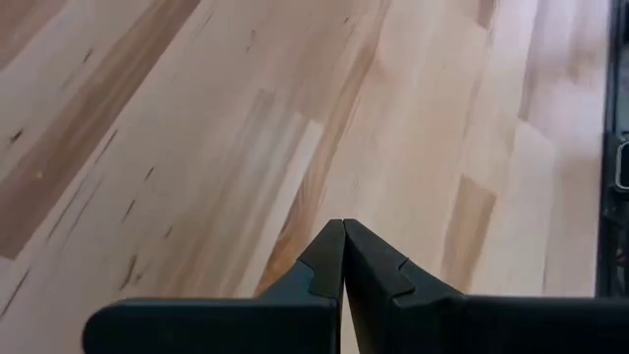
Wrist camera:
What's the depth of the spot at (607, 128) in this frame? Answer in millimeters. 275 mm from the camera.
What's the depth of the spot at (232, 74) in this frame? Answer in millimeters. 163 mm from the camera.
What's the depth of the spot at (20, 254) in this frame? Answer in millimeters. 118 mm from the camera.
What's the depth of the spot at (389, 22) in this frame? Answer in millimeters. 210 mm from the camera.
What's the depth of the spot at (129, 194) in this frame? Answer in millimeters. 135 mm from the camera.
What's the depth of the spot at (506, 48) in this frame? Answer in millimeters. 250 mm from the camera.
